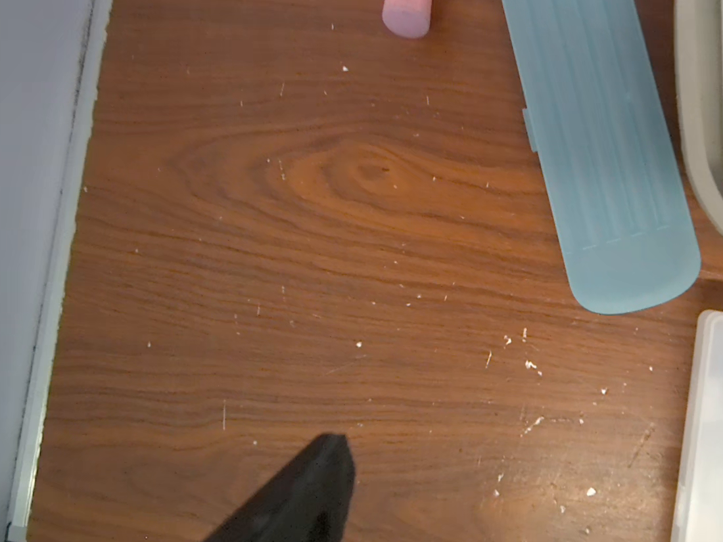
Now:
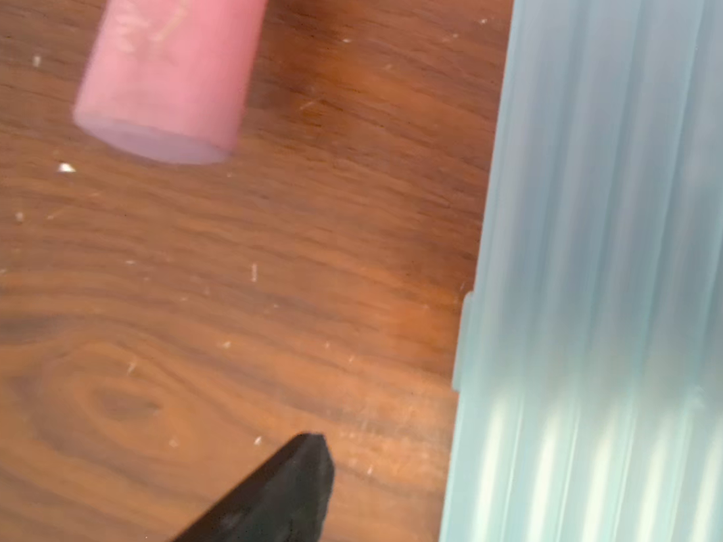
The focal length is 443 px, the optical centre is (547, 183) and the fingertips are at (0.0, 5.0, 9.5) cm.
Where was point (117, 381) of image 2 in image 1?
[369, 160]
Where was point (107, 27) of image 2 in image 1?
out of view
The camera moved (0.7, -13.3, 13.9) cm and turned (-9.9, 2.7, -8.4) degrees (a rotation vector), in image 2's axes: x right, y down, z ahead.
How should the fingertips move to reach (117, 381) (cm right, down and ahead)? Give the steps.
Match in image 1: (369, 160)
Lens distortion: small
Corrected for the turn = (369, 160) rotated by (9.9, -2.7, 8.4) degrees = (350, 52)
Parallax in y = 52 − 381 = -329 px
Pixels from centre = 52 − 183 = -131 px
Depth = (focal length × move down − pixels from centre × move ahead) ÷ parallax = (443 × (-13.3) − (-131) × 13.9) ÷ (-329) = (-5891.9 − (-1820.9)) ÷ (-329) = -4071 ÷ (-329) = 12.4 cm
Right of the camera ≈ -12.1 cm
Down from the camera ≈ 5.2 cm
Offset = (right, down, depth) − fingertips = (-12.1, 5.2, 12.4) − (0.0, 5.0, 9.5) = (-12.1, 0.2, 2.9) cm
Between the fingers? no
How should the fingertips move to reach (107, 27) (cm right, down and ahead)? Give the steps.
Match in image 1: out of view, so can't triangulate
Depth ≈ 8.8 cm
Right of the camera ≈ -8.8 cm
Down from the camera ≈ -2.9 cm
Offset = (right, down, depth) − fingertips = (-8.8, -2.9, 8.8) − (0.0, 5.0, 9.5) = (-8.8, -7.9, -0.7) cm
Between the fingers? no
